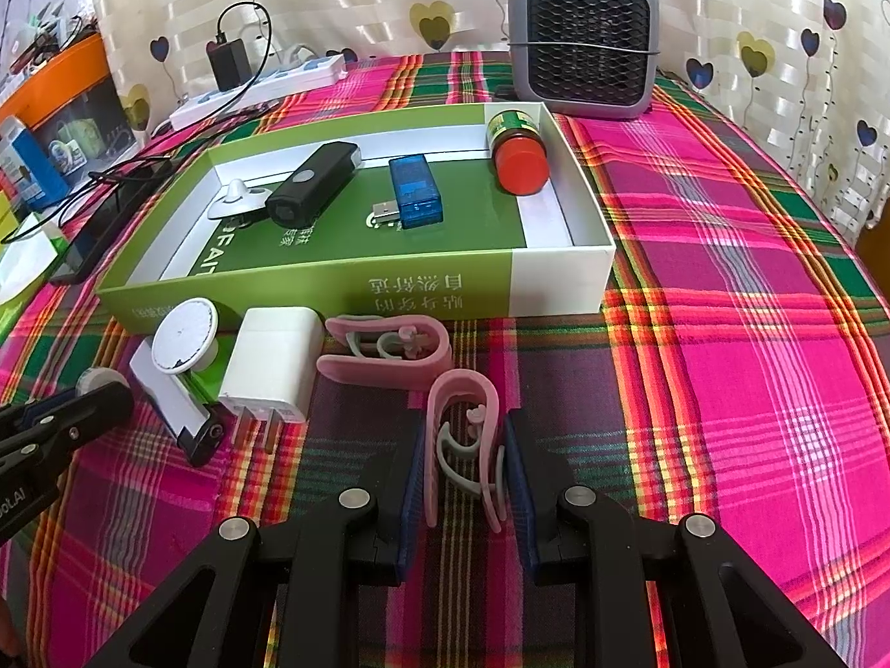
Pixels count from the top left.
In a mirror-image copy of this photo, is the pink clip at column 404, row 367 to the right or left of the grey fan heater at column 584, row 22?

Right.

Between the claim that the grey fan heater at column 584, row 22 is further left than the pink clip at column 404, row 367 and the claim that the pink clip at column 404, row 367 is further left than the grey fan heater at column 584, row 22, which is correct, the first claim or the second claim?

The second claim.

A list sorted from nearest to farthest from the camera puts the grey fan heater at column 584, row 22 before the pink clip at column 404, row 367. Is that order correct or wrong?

Wrong.

